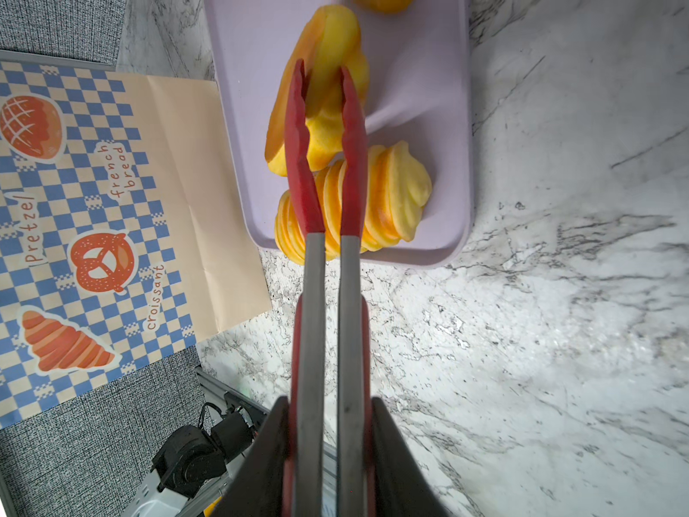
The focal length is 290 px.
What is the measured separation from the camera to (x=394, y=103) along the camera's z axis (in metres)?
0.191

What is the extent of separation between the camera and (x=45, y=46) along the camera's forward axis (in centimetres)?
57.5

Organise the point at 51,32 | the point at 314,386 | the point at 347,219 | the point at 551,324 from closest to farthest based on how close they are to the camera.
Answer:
the point at 314,386 → the point at 347,219 → the point at 551,324 → the point at 51,32

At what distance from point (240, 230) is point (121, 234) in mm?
122

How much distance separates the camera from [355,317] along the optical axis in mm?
85

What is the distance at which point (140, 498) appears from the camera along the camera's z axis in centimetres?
42.4

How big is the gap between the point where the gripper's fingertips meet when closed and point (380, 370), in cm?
18.8

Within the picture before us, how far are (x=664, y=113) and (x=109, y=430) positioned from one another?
3.093ft

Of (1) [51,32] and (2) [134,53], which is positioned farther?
(1) [51,32]

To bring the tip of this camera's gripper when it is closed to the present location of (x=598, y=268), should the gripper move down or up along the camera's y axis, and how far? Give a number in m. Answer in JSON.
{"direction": "up", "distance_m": 0.043}

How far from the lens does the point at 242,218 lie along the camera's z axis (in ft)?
1.172

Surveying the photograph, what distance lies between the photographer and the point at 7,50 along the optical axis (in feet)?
1.825

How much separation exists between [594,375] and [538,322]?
3.4 cm

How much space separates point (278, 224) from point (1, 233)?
0.209 m

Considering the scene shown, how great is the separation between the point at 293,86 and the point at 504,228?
0.443ft

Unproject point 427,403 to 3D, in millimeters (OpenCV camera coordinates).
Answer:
(67, 110, 244)

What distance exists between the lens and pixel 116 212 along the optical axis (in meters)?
0.258

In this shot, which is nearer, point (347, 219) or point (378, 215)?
point (347, 219)

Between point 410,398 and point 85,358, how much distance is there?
28.7 centimetres

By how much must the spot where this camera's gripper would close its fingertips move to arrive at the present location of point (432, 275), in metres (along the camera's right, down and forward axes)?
(0.068, -0.036, 0.115)

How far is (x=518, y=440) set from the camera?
0.656 ft

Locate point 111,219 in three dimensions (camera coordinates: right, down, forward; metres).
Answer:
(-0.215, -0.034, 0.255)

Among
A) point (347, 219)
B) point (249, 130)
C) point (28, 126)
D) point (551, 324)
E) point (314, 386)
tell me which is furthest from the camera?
point (249, 130)

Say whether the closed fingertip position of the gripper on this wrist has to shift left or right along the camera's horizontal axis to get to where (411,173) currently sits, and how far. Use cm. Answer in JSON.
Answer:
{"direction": "right", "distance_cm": 4.4}

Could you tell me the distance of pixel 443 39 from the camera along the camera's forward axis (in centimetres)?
16.2

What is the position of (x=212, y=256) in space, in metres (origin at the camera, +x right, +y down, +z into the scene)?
(-0.152, -0.002, 0.324)

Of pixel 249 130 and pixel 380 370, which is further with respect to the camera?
pixel 249 130
